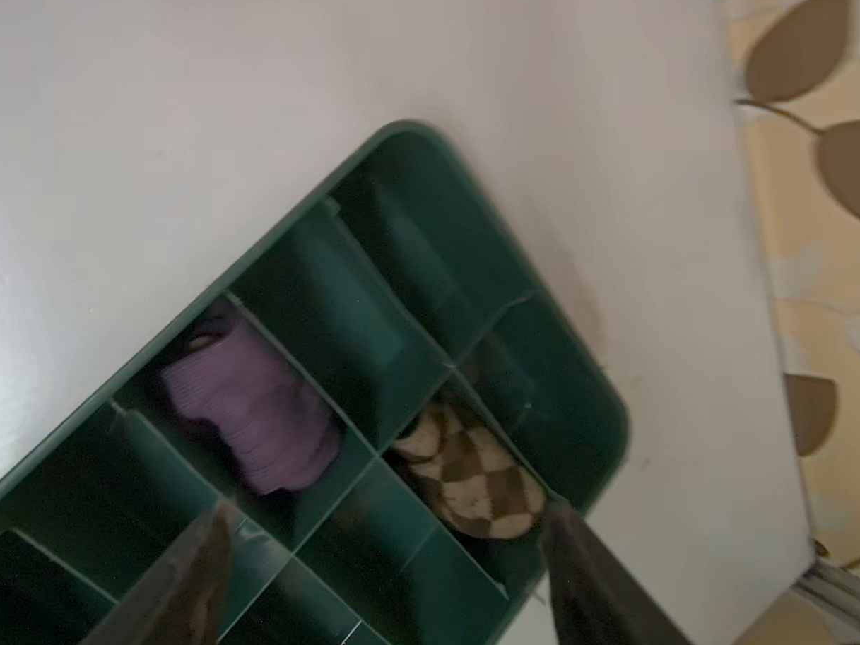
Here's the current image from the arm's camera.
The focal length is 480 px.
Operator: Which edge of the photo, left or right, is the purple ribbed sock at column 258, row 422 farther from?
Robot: right
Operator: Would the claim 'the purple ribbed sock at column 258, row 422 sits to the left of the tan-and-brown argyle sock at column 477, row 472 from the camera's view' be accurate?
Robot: yes
